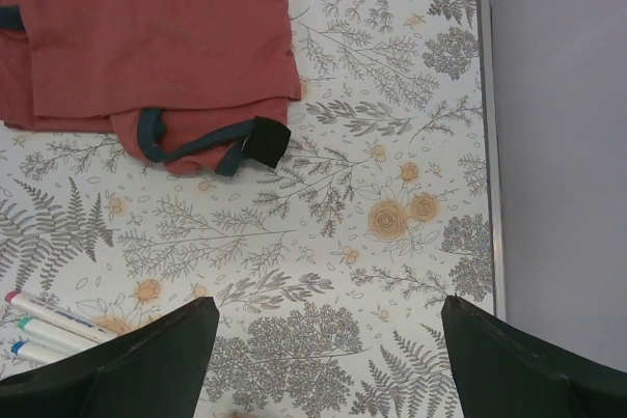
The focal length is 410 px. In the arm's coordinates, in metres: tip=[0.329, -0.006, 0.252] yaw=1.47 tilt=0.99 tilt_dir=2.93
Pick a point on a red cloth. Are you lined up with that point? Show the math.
Red cloth: pixel (90, 62)
Where the gripper would land if lowered straight down: (287, 300)
Gap right in the image ≈ -0.174 m
Gap up in the image ≈ 0.202 m
Image right, in the arm's axes = (cos(yaw), sin(yaw)) = (cos(1.47), sin(1.47)) = (0.101, 0.995)
Image up, in the arm's axes = (-sin(yaw), cos(yaw)) = (-0.995, 0.101)
Move = gap right × image right + gap up × image up = -0.174 × (0.101, 0.995) + 0.202 × (-0.995, 0.101) = (-0.219, -0.153) m
Target = tip + move = (0.329, -0.006) + (-0.219, -0.153) = (0.110, -0.159) m
Length of the move = √((-0.219)² + (-0.153)²) = 0.267 m
Lined up (within 0.02 m)? 0.267 ≥ 0.02, so no
